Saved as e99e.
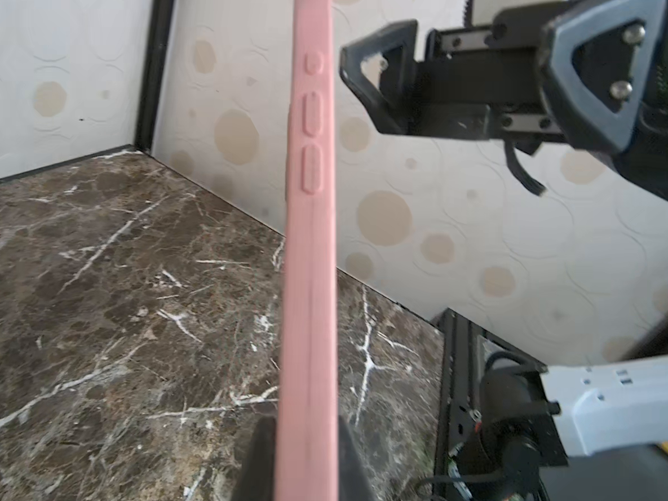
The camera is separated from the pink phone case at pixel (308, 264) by 7.6 cm.
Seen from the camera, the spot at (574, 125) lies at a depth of 17.3 cm.
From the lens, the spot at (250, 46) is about 67.1 cm away.
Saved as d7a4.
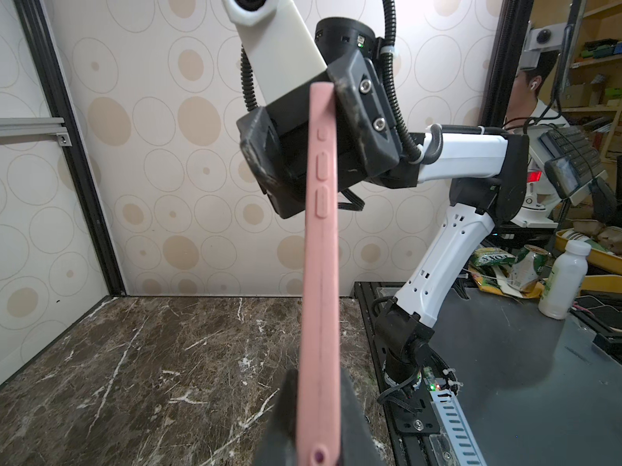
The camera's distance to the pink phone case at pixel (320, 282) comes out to 7.2 cm.
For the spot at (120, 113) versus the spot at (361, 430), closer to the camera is the spot at (361, 430).
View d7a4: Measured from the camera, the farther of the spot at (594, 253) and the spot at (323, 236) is the spot at (594, 253).
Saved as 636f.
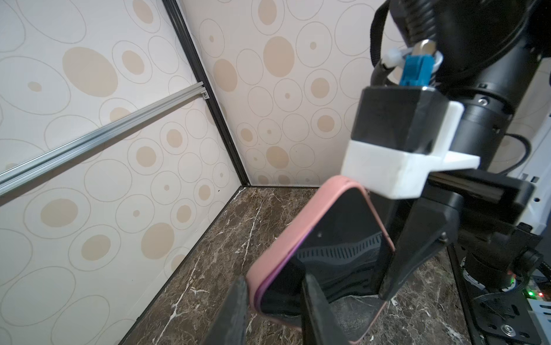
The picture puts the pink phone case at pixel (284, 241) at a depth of 8.7 cm.
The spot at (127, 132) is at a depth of 54.9 cm.
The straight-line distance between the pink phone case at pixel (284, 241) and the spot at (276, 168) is 78.8 cm.
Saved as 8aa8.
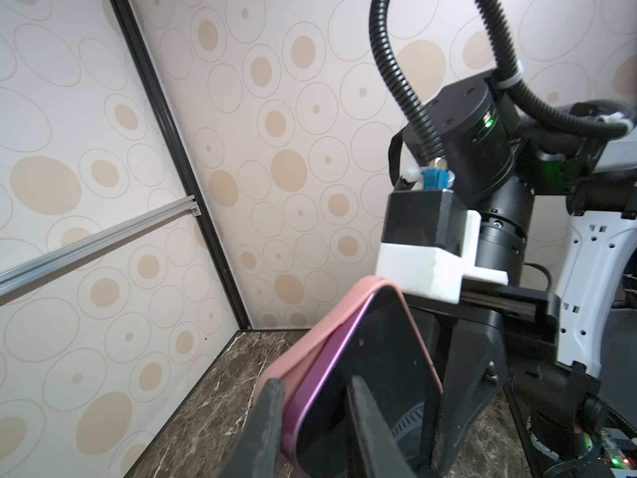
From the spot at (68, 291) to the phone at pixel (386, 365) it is 66.2 cm.
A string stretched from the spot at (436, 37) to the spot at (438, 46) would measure 1.6 cm.
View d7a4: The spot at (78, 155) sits 66.5 cm from the camera.
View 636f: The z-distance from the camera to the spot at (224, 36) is 65.3 cm.
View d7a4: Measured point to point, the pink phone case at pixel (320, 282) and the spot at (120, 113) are 79.4 cm apart.
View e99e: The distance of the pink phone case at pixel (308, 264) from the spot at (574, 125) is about 15.7 cm.
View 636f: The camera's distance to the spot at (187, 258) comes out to 66.1 cm.
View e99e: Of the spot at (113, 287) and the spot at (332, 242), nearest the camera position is the spot at (332, 242).
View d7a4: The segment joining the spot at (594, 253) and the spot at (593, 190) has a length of 69.0 cm.
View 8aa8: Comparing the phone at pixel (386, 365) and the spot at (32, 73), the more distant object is the spot at (32, 73).
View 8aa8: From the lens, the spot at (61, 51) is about 55.4 cm away.
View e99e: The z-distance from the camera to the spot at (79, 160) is 64.5 cm.
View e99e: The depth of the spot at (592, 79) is 18.2 cm.
